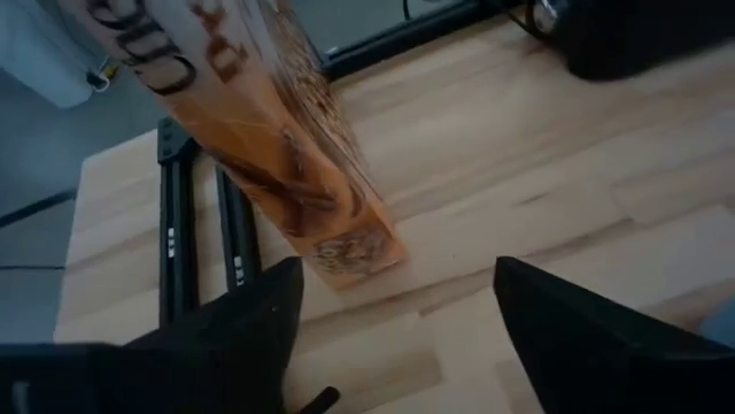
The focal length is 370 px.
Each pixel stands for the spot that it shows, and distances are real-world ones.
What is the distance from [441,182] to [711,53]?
0.786ft

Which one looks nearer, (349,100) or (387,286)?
(387,286)

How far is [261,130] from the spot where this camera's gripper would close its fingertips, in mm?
61

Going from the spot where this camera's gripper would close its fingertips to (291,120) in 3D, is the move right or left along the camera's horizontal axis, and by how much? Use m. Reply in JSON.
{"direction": "left", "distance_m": 0.036}

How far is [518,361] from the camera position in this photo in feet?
0.72

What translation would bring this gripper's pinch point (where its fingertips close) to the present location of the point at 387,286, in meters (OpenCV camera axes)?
(0.002, 0.034, 0.150)

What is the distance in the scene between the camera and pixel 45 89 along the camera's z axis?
1922 mm

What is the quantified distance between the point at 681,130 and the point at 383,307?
25.2 centimetres

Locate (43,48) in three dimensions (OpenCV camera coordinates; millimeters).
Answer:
(-1597, -792, 1799)

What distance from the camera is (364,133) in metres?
0.33

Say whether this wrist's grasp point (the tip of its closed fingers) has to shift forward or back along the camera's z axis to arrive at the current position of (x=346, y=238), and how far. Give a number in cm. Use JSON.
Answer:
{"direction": "forward", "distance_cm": 8.5}

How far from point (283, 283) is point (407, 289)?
177 mm

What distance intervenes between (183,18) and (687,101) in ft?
1.14

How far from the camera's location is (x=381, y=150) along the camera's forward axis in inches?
12.53

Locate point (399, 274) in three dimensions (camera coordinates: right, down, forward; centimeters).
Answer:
(2.0, 4.4, 26.2)

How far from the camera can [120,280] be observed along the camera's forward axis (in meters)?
0.30

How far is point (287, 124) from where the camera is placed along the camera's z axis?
120 mm

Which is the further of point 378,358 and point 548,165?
point 548,165

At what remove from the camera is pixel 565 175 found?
27.1cm

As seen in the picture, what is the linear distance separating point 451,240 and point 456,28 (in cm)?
22.7

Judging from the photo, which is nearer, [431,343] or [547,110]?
[431,343]

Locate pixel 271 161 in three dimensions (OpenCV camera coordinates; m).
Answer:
(-0.033, -0.017, 0.125)

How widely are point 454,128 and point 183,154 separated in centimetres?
24.9

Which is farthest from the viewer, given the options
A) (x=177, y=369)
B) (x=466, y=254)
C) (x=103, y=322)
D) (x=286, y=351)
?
(x=103, y=322)

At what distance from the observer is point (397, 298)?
0.833 ft

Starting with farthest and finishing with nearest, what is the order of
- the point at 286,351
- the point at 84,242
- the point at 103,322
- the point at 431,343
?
1. the point at 84,242
2. the point at 103,322
3. the point at 431,343
4. the point at 286,351

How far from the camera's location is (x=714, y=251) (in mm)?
225
